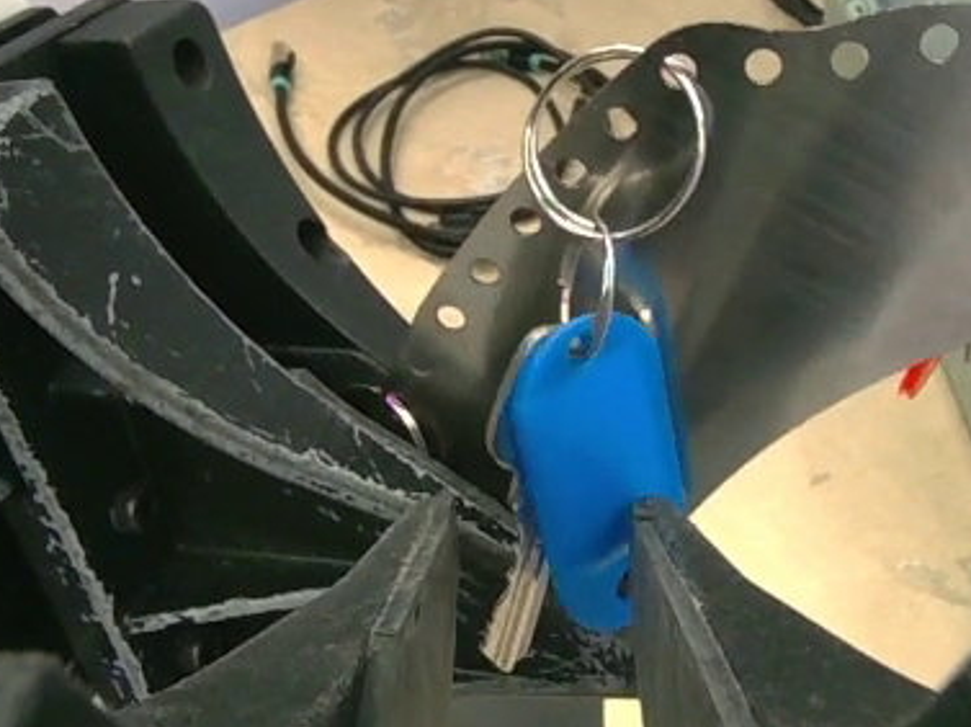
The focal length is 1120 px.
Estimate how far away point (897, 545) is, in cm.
49.0
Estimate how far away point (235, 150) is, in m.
0.16
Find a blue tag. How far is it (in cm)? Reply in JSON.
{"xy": [588, 442], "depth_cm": 13.8}
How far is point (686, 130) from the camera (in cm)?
13.1
